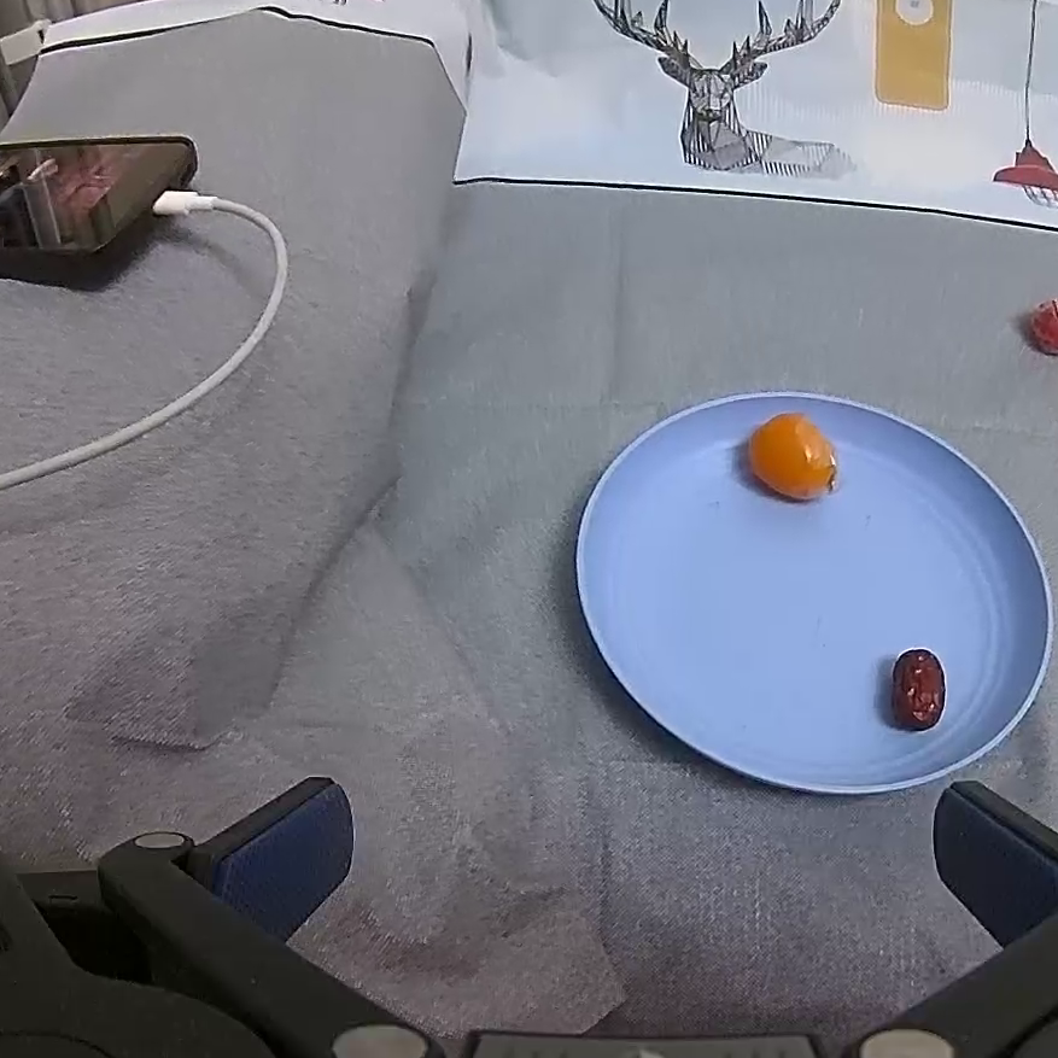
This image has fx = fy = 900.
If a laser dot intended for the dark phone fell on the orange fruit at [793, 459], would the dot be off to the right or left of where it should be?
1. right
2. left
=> 1
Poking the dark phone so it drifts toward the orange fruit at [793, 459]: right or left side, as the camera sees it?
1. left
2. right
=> 1
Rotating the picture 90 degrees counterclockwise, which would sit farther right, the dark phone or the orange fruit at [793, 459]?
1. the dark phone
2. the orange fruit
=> 2
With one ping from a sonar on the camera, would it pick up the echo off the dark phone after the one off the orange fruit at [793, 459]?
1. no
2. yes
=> 1
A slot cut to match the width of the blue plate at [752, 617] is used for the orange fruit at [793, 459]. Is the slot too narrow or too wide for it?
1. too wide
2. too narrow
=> 1
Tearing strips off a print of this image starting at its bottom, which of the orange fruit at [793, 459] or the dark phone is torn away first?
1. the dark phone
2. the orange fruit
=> 2
